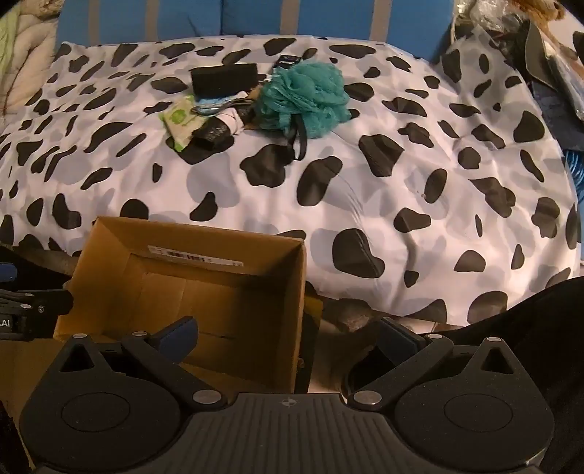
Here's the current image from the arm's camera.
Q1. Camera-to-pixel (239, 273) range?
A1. 0.333 m

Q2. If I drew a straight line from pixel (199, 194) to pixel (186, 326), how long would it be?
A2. 0.250 m

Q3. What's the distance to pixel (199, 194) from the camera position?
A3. 0.328 m

